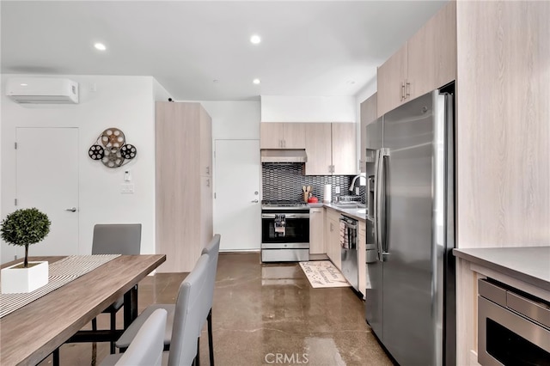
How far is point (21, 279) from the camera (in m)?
1.227
